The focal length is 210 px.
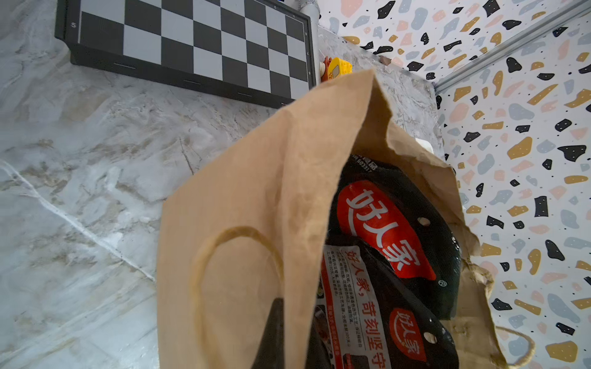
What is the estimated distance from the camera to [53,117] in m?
0.243

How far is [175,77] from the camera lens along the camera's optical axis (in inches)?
11.48

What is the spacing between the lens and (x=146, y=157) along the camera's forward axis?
0.926 feet

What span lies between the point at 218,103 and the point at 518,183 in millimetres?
826

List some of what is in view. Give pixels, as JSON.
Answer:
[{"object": "paper wall", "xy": [256, 191]}]

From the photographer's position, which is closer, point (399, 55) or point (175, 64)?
point (175, 64)

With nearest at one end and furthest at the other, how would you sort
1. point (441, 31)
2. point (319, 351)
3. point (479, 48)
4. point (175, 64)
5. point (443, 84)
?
1. point (319, 351)
2. point (175, 64)
3. point (441, 31)
4. point (479, 48)
5. point (443, 84)

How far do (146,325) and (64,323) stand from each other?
0.254 ft

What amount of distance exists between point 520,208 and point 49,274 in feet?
3.259

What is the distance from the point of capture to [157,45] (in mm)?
270

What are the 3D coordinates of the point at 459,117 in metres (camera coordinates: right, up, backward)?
(0.580, 0.241, -0.718)

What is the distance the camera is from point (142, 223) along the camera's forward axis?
27.0 cm

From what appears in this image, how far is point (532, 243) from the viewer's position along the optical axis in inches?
22.61

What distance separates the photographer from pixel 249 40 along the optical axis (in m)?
0.340

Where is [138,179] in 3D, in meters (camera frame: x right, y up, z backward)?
(-0.205, 0.015, -0.274)

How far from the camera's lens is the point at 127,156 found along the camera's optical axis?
272 mm

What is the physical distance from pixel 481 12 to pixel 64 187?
2.899 ft

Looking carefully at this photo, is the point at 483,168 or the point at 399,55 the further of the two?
the point at 483,168
